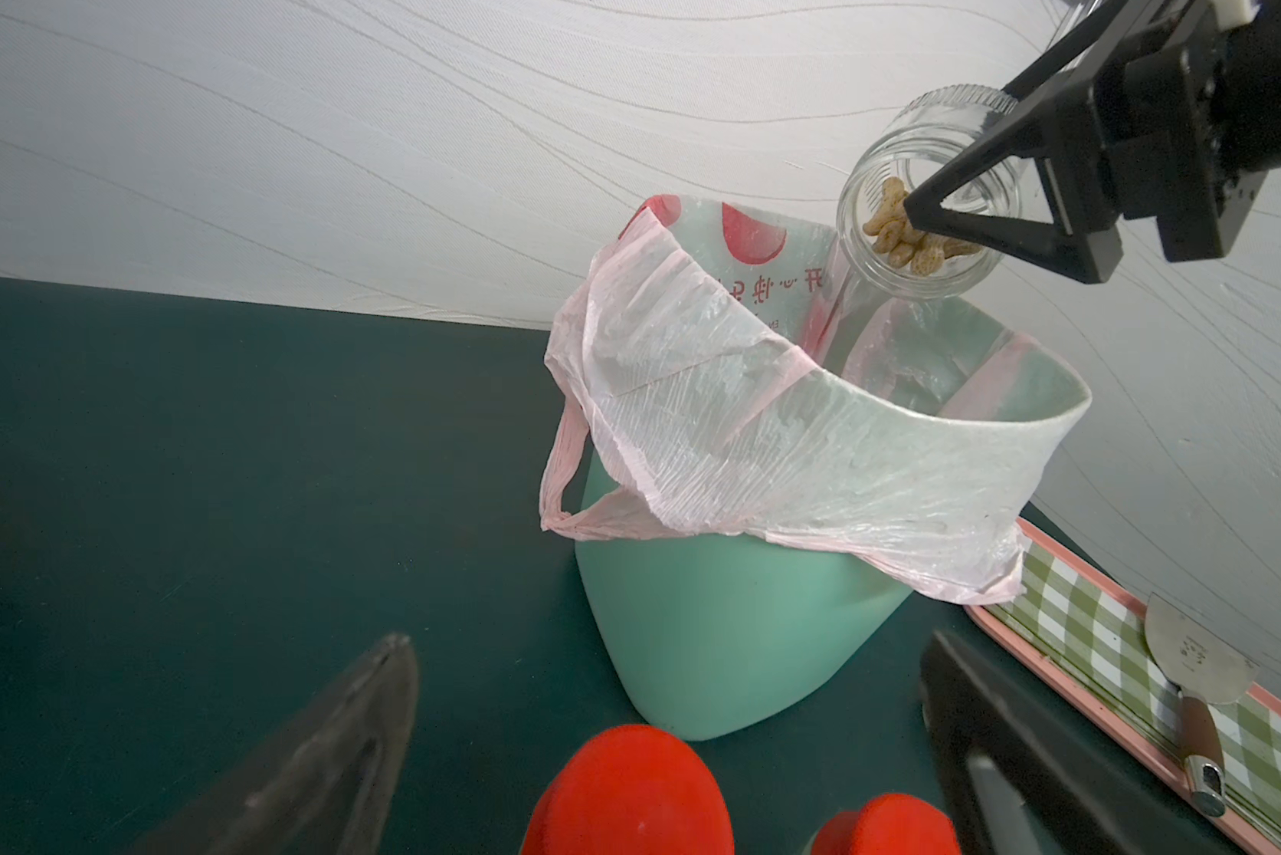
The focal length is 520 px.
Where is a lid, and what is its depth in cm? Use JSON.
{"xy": [636, 799], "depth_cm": 17.3}
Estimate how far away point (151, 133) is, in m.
0.403
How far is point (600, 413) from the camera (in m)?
0.233
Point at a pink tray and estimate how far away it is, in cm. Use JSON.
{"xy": [1157, 761], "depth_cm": 40.1}
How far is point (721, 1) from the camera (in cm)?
51.9
